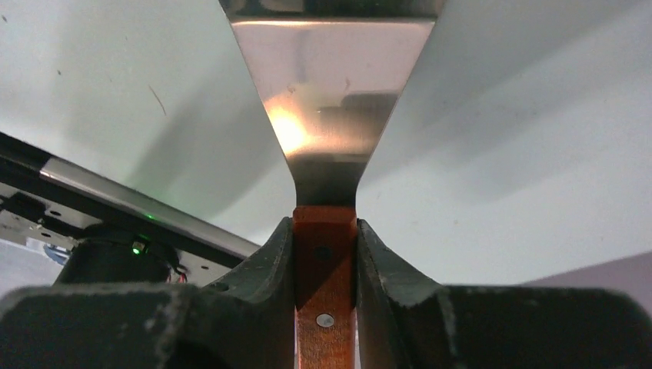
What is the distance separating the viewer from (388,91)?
95 mm

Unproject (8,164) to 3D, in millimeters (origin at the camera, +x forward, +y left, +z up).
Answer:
(181, 177, 12)

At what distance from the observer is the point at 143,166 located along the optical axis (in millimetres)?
181

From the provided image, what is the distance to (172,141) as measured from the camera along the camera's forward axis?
0.536ft

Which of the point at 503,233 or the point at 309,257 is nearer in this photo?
the point at 309,257

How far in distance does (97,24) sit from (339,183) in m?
0.106

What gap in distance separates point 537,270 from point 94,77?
288 millimetres

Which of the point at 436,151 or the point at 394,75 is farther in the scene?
the point at 436,151

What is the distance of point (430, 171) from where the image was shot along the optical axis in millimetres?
167

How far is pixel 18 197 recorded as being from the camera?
19.1 cm

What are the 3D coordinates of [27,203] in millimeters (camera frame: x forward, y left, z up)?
(193, 178, -10)

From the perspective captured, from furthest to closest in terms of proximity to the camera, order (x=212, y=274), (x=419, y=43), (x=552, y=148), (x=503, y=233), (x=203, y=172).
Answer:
(x=212, y=274) → (x=503, y=233) → (x=203, y=172) → (x=552, y=148) → (x=419, y=43)

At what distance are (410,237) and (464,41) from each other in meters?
0.132

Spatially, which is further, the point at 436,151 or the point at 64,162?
the point at 64,162

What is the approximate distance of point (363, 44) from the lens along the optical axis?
8.6 cm

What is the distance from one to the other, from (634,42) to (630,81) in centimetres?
1.7

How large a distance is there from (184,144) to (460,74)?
13.0 centimetres

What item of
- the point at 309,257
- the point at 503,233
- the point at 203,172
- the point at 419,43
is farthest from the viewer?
the point at 503,233

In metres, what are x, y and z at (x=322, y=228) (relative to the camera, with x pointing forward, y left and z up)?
(0.117, 0.002, -0.015)

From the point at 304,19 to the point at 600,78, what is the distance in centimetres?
11.3

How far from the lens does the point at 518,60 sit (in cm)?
11.8

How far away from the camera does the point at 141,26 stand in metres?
0.119

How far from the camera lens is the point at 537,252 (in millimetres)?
218
